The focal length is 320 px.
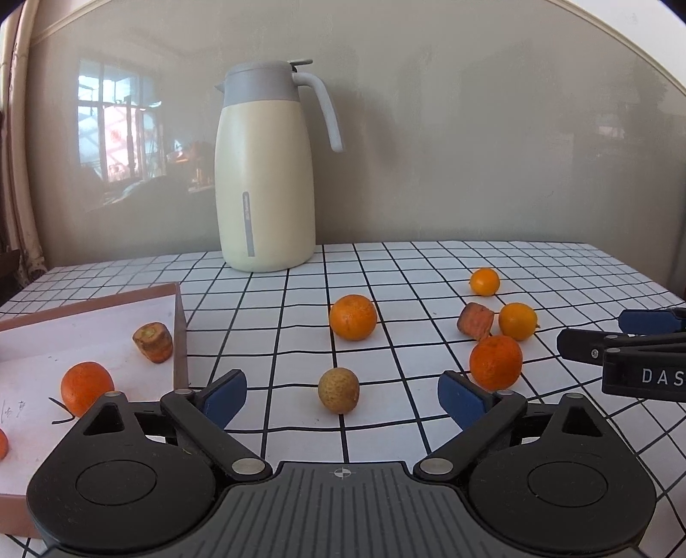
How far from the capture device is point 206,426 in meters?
0.074

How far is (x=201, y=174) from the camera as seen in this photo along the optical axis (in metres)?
0.468

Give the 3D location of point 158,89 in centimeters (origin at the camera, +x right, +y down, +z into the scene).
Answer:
(-31.1, -34.9, 39.3)

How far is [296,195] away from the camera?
380mm

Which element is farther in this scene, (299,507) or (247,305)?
(247,305)

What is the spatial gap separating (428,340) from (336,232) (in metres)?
0.310

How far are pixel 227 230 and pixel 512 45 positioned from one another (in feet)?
1.957

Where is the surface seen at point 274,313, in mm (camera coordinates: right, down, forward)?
(-67, 17, 310)

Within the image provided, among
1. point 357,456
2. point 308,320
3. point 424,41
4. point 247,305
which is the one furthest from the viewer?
point 424,41

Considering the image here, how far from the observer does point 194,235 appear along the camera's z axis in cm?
50.8

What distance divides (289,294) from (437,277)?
18.1 centimetres

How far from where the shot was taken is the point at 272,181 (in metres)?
0.355

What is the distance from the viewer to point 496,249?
0.482 m

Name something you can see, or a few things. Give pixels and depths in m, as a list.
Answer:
- white desk cloth [429, 266]: 0.415 m
- tall jug [266, 172]: 0.349 m
- shallow box [86, 339]: 0.234 m
- small brown fruit [338, 389]: 0.184 m
- orange [353, 316]: 0.253 m

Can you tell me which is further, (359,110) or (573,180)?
(573,180)

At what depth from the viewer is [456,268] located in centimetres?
40.9

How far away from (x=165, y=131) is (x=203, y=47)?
15.8cm

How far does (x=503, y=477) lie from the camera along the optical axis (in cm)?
5.2
